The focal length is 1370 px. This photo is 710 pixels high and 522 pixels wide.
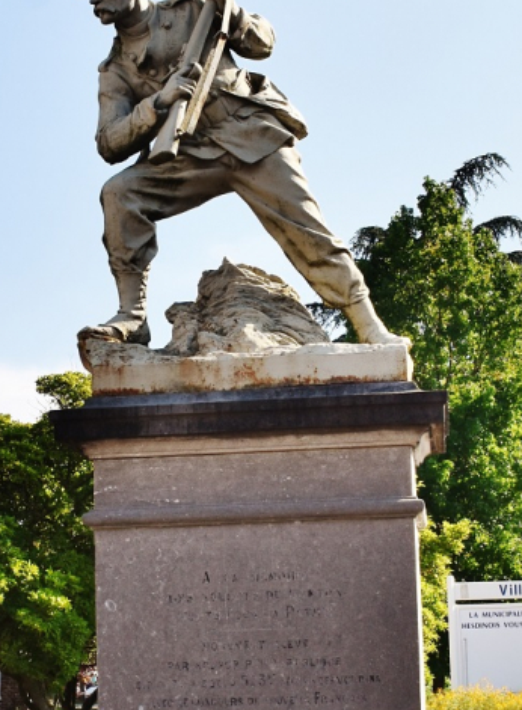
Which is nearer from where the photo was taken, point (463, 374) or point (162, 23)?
point (162, 23)

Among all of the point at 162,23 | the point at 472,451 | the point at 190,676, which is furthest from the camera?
the point at 472,451

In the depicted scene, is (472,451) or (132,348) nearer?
(132,348)

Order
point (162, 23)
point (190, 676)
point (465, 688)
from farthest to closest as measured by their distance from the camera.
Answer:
point (465, 688) → point (162, 23) → point (190, 676)

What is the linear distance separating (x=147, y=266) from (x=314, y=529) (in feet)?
4.92

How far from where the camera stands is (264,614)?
5.32 metres

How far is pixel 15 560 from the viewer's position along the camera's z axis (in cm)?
2678

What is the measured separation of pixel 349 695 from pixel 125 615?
939mm

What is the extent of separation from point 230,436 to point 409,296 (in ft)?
80.2

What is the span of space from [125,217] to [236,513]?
1.50 metres

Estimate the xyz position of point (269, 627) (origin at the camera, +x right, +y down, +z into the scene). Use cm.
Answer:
(3, 106, 531)

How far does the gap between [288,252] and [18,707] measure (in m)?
34.3

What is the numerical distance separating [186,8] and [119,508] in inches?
92.7

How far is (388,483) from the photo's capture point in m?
5.44

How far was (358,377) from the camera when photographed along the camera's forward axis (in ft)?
18.2

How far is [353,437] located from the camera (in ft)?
17.8

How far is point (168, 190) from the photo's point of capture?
20.2 feet

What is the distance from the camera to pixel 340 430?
540cm

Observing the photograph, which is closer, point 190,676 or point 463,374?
point 190,676

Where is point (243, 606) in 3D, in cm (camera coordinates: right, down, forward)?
(-7, 99, 534)

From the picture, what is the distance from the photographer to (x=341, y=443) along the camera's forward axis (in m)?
5.43

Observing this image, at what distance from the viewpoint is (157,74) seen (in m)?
6.31

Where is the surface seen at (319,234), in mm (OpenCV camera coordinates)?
(256, -530, 6074)
